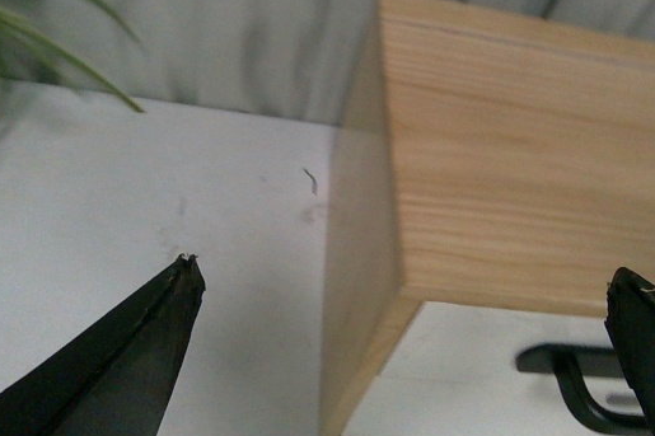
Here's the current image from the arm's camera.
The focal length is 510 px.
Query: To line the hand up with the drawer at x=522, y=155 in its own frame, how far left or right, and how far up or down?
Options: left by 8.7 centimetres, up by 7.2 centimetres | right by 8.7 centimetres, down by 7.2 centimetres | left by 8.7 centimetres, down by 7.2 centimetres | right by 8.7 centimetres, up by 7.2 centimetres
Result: right by 8.7 centimetres, down by 7.2 centimetres
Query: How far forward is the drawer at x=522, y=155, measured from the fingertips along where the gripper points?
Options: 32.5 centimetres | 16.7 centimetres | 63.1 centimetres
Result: 16.7 centimetres
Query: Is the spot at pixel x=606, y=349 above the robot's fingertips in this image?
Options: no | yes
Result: no
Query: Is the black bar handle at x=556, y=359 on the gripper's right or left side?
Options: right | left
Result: right
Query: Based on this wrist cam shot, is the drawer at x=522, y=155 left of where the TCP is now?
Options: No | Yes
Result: No
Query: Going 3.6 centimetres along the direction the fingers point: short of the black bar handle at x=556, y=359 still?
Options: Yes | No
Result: Yes
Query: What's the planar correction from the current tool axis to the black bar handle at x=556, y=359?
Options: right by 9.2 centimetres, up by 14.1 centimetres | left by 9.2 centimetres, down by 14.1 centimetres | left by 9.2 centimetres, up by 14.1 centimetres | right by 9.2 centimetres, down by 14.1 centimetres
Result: right by 9.2 centimetres, down by 14.1 centimetres
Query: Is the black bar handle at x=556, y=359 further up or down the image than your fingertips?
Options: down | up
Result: down
